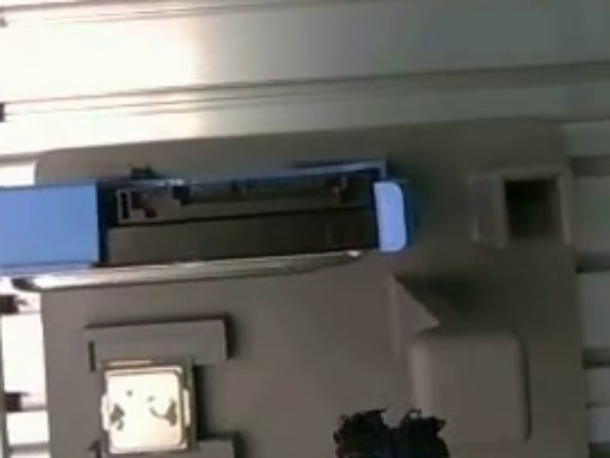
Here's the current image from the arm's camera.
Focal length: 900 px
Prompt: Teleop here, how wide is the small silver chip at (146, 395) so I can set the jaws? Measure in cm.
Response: 3.4

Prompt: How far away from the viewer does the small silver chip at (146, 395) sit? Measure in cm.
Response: 34.7

